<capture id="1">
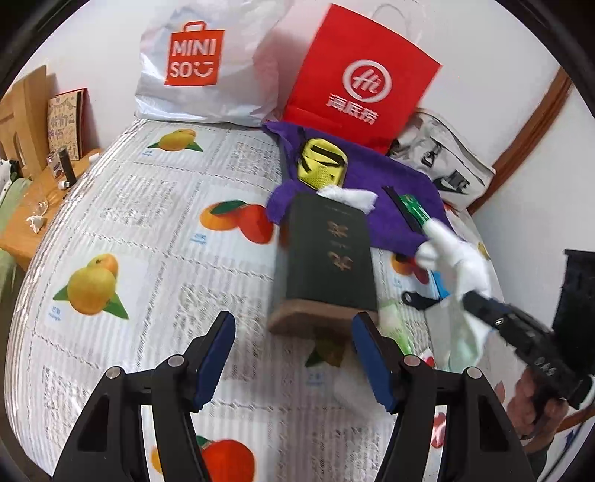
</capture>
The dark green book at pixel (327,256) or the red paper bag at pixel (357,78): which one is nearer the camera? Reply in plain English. The dark green book.
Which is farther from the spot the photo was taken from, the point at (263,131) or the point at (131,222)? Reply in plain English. the point at (263,131)
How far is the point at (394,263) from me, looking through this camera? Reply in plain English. I'd estimate 29.5 cm.
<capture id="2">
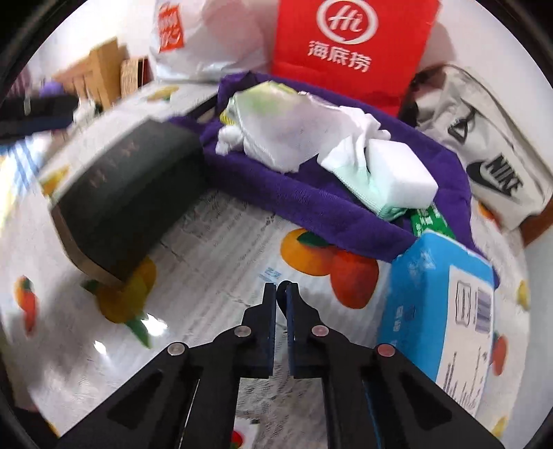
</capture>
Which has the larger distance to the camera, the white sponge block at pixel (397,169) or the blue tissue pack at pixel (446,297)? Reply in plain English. That's the white sponge block.
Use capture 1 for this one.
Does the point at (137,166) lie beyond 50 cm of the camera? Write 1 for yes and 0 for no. 0
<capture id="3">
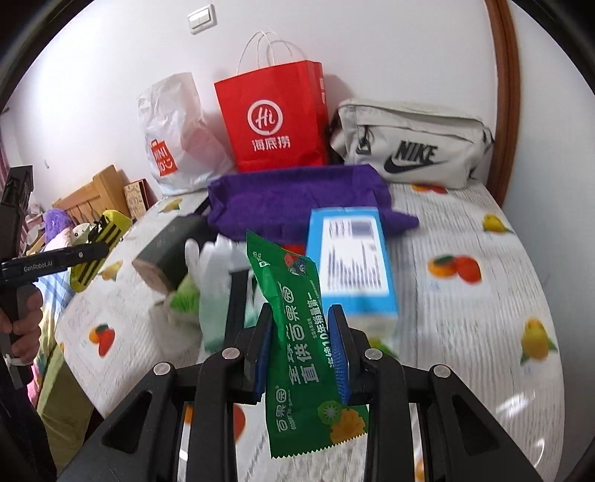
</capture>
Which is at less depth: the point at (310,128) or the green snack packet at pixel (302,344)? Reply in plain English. Closer: the green snack packet at pixel (302,344)
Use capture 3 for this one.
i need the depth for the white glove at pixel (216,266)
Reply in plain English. The depth is 27.1 cm.
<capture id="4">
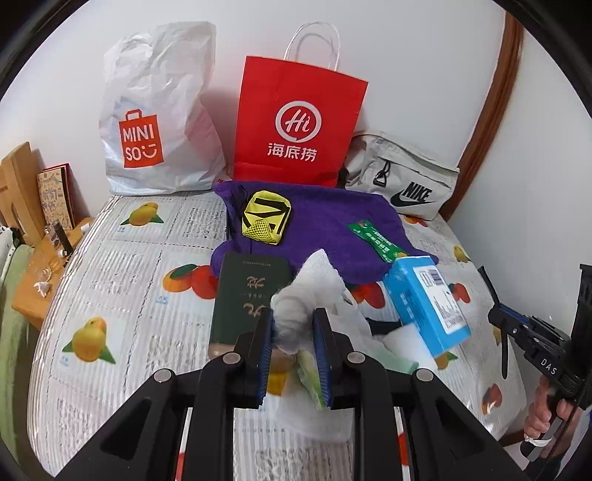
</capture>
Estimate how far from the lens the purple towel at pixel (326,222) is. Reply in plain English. Roughly 42.7 cm from the viewpoint.
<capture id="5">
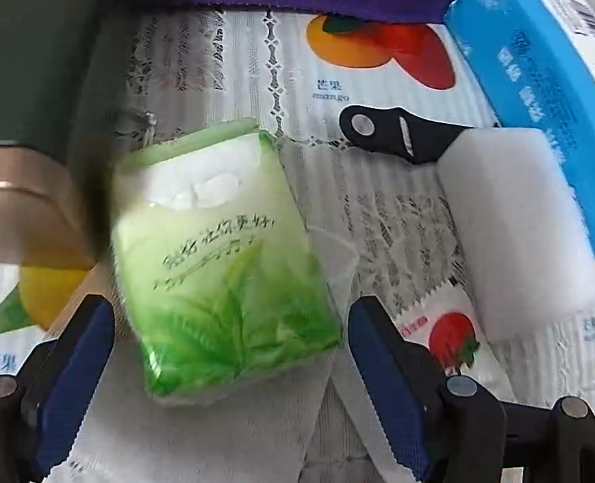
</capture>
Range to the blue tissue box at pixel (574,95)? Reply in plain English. The depth is 14.5 cm.
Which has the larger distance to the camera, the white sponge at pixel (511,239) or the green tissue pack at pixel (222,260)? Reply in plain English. The white sponge is further away.
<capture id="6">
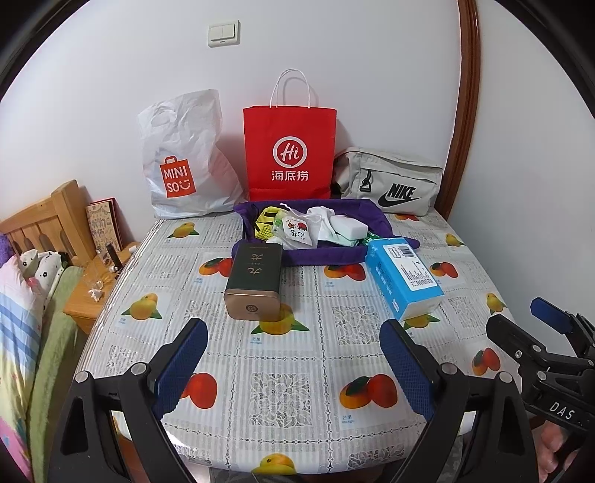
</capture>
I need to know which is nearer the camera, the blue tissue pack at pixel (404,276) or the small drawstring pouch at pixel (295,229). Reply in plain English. The blue tissue pack is closest.
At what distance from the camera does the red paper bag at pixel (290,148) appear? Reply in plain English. That's 52.5 cm.
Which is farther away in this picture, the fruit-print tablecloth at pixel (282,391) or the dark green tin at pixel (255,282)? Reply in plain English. The dark green tin, by depth.
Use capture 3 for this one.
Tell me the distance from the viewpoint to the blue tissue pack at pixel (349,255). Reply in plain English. It's about 23.0 cm away.
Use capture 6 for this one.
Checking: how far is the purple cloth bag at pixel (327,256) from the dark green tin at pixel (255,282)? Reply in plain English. I'd say 16.8 cm.
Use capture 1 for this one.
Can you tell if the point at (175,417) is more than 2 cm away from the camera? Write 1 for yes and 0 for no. 1
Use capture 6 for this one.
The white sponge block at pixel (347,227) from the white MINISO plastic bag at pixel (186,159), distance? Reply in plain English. Around 39.1 cm.
